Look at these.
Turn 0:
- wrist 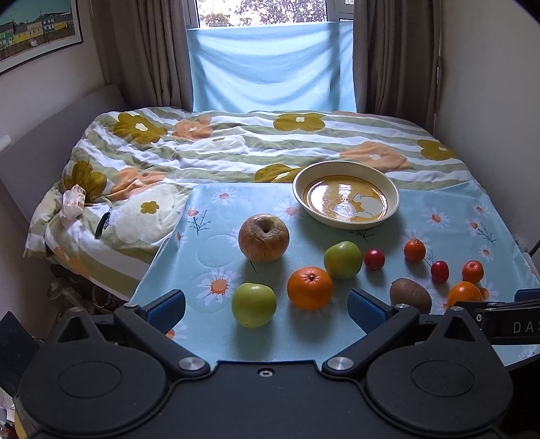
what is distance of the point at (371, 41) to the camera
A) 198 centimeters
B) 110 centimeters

B)

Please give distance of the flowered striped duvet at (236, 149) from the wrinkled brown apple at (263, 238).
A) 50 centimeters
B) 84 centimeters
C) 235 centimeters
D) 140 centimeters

B)

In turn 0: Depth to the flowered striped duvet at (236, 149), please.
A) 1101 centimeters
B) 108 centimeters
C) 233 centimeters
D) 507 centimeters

B)

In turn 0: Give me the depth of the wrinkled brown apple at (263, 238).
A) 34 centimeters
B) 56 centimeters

A)

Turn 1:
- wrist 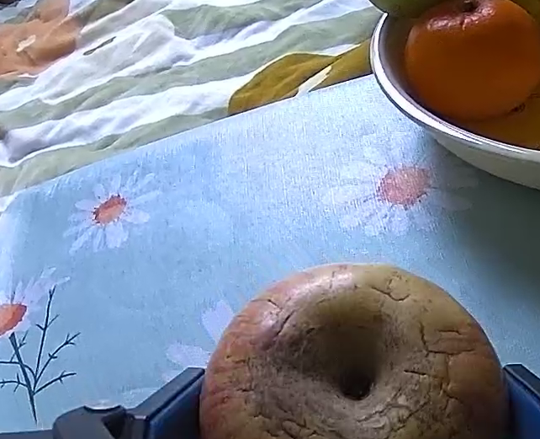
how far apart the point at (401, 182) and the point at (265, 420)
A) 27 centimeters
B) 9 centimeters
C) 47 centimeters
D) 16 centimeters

D)

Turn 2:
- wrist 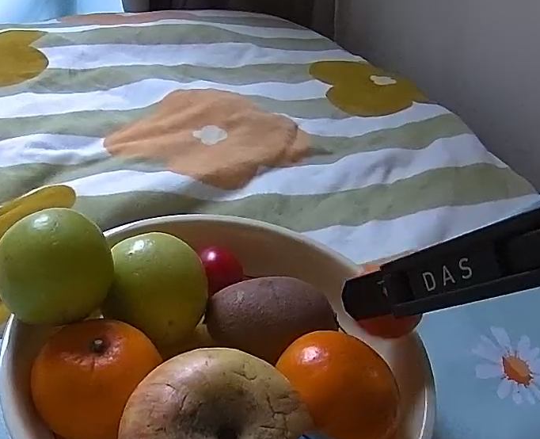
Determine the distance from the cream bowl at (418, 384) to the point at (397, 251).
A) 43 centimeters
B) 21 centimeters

A)

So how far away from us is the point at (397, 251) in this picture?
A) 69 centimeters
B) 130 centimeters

A)

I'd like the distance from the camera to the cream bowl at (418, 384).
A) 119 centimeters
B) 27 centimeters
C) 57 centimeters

B)

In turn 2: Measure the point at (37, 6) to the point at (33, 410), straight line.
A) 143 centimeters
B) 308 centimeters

A)

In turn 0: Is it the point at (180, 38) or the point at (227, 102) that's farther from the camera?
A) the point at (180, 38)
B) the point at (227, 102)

B)

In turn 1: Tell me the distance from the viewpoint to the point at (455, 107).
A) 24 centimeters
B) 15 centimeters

A)

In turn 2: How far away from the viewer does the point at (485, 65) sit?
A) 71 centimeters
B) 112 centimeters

B)

